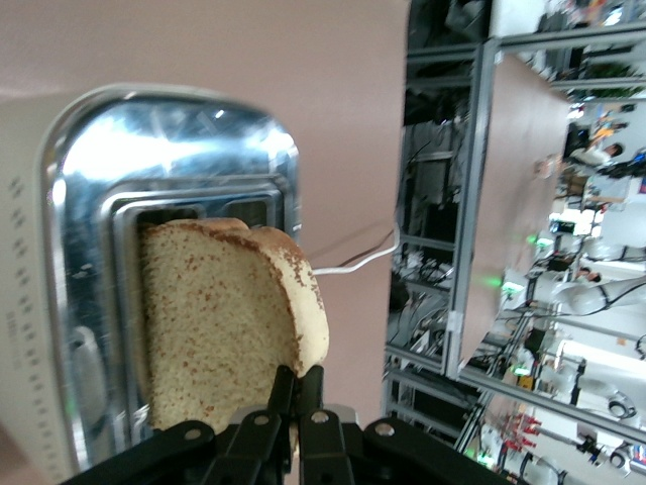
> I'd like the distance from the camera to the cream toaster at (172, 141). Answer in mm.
Close to 177 millimetres.
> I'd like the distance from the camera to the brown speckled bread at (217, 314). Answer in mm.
Close to 163 millimetres.
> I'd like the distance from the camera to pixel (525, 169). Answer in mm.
Close to 1793 millimetres.
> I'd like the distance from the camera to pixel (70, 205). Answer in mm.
Close to 149 millimetres.
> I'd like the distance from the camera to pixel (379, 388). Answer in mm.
Close to 860 millimetres.
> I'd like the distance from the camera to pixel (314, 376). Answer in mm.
Close to 149 millimetres.
